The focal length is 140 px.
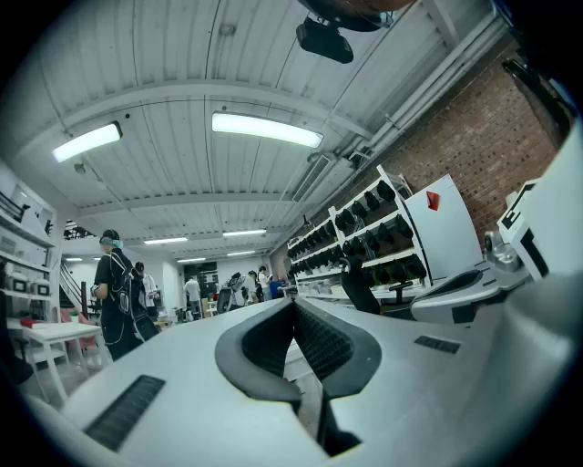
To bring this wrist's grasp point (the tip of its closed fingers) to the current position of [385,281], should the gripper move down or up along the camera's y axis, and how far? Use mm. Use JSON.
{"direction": "down", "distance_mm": 552}

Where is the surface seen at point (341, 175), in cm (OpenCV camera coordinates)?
(97.8, -108.2, 247.0)

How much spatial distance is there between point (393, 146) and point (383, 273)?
1990mm

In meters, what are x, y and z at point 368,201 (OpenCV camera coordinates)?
(0.960, -0.374, 1.546)

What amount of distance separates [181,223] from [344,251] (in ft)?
13.14

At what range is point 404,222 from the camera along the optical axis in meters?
1.22

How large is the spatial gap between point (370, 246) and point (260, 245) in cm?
481.8

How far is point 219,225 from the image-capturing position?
13.058ft

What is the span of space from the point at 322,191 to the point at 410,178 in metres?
1.73

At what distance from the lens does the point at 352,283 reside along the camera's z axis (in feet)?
3.72

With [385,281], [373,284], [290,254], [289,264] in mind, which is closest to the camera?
[385,281]

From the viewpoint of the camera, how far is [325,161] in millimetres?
2110

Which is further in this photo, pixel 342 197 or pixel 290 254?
pixel 290 254

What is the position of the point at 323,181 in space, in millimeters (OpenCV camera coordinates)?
(651, -969, 2567)

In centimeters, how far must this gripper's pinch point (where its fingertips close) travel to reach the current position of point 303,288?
352.7

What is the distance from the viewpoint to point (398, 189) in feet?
5.50

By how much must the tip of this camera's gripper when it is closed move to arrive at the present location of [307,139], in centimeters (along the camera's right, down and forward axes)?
(19.7, -117.5, 137.3)

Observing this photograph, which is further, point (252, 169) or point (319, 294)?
point (319, 294)

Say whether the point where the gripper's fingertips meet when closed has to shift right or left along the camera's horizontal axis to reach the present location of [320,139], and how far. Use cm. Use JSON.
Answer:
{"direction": "right", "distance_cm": 36.1}

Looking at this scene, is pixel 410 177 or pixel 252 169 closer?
pixel 410 177

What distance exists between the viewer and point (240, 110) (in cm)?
129.2

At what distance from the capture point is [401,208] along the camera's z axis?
1245 millimetres

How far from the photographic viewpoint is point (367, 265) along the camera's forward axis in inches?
65.32

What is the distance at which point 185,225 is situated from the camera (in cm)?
338.5

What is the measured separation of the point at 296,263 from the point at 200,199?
8.912 feet

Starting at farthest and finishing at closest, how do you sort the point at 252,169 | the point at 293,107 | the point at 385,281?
the point at 252,169 → the point at 385,281 → the point at 293,107

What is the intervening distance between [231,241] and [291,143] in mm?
4234
